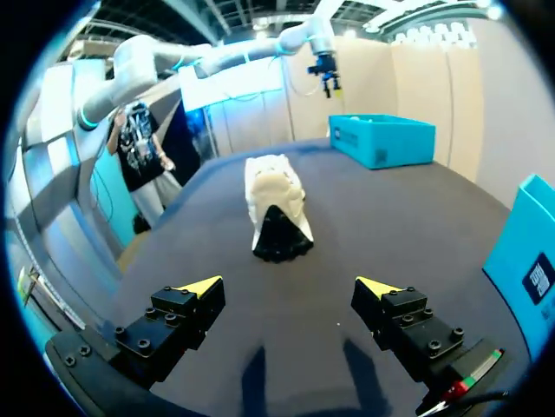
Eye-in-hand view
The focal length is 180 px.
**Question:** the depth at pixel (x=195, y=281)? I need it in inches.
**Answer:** Close to 9.5 inches.

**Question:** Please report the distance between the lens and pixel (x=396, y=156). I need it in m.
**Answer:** Roughly 0.477 metres from the viewpoint.

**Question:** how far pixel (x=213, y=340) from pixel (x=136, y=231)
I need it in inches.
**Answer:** It comes to 105.8 inches.

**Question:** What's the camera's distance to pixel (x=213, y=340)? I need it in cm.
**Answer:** It's about 16.0 centimetres away.

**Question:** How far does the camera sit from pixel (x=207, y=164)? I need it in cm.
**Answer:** It's roughly 87.2 centimetres from the lens.

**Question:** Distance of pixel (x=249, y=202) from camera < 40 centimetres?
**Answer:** Yes

